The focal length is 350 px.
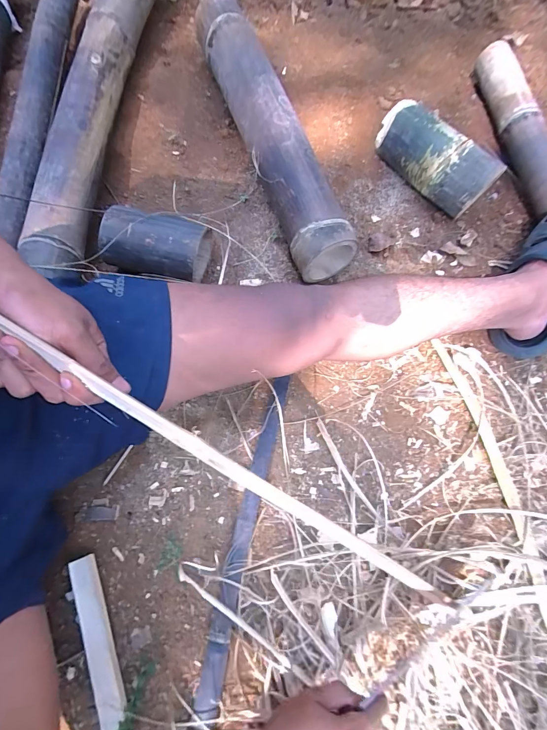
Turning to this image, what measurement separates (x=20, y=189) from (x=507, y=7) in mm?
1194

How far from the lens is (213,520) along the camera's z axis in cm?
49.4

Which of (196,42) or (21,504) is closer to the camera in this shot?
(21,504)

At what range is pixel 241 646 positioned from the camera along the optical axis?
445 millimetres

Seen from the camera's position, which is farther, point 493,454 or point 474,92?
point 474,92

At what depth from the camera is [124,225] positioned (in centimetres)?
55.6

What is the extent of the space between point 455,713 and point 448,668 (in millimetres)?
43

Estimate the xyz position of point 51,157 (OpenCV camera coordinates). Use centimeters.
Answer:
(-36.5, -34.0, 56.9)

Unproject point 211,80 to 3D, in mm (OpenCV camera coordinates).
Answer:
(-131, -600, 731)

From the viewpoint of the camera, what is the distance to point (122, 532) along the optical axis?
0.492 m

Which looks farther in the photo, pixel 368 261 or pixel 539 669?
pixel 368 261

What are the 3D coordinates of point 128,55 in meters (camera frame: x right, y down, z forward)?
(-0.298, -0.634, 0.711)

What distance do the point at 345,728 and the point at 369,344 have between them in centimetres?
39.5

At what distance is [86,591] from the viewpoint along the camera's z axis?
17.85 inches

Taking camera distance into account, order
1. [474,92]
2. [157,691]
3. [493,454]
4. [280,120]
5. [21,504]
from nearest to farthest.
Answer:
1. [21,504]
2. [157,691]
3. [493,454]
4. [280,120]
5. [474,92]

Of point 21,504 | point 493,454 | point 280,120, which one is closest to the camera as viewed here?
point 21,504

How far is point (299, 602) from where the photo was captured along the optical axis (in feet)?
1.447

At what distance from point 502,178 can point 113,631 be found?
100.4 cm

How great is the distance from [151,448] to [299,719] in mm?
363

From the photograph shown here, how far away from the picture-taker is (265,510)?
498mm

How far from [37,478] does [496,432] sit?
24.27 inches

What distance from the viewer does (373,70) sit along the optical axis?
751 millimetres

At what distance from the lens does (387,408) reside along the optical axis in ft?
1.829
